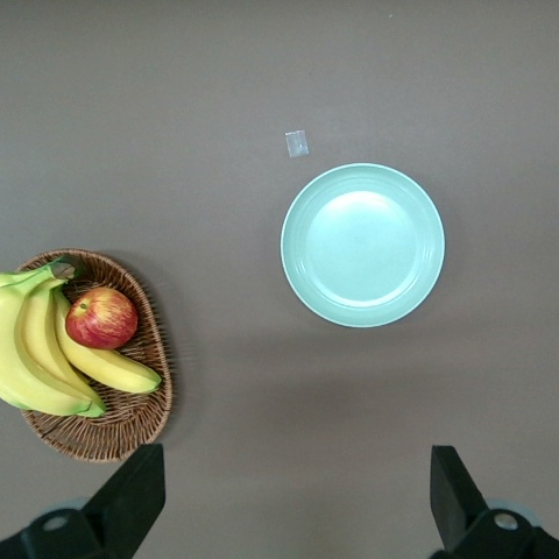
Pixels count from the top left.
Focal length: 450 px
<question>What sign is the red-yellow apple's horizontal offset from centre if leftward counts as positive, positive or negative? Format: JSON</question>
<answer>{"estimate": "positive"}</answer>
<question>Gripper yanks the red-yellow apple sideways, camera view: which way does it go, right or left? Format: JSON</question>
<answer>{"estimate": "right"}</answer>
